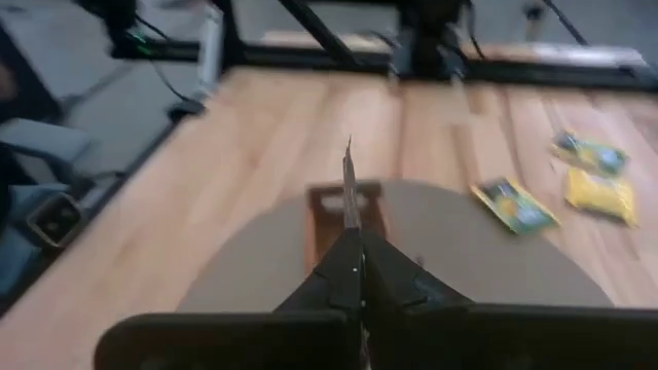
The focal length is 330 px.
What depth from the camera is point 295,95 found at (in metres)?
0.560

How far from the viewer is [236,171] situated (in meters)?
0.426

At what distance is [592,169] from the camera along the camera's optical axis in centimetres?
40.5

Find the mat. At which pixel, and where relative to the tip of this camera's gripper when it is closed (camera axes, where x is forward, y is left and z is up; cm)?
[473,257], offset (21.2, -13.2, -5.0)

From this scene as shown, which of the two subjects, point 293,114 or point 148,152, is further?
point 293,114

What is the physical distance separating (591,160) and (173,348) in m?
0.519

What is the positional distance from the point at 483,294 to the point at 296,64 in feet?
1.646

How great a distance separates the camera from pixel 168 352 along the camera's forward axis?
35 mm

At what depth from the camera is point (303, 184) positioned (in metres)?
0.404

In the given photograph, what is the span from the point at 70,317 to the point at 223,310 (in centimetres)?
13.7

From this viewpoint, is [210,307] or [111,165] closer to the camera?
[210,307]

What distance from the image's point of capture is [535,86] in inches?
21.92

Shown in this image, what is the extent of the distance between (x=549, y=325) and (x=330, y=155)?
1.349 feet

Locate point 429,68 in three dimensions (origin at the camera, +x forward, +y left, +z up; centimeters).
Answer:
(57.8, -17.9, 20.7)

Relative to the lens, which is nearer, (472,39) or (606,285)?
(606,285)

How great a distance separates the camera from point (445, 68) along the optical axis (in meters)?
0.573

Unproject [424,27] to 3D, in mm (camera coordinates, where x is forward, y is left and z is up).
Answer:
(543, -160, 262)

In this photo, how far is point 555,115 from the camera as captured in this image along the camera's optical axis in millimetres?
493
